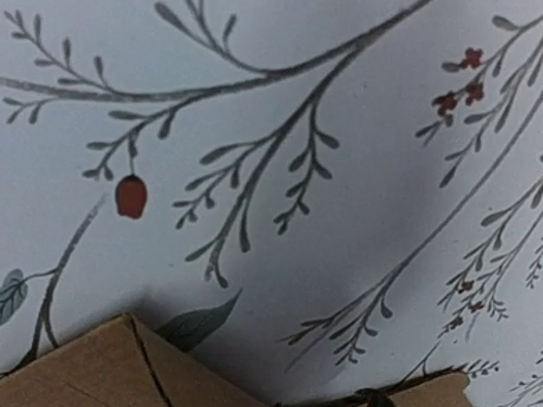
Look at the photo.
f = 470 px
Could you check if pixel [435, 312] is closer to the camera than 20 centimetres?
yes

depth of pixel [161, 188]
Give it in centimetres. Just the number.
7.4

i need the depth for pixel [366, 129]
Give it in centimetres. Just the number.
7.3

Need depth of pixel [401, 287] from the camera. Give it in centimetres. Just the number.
9.6

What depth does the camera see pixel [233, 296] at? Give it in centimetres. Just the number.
9.1

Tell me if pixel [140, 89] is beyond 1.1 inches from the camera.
yes

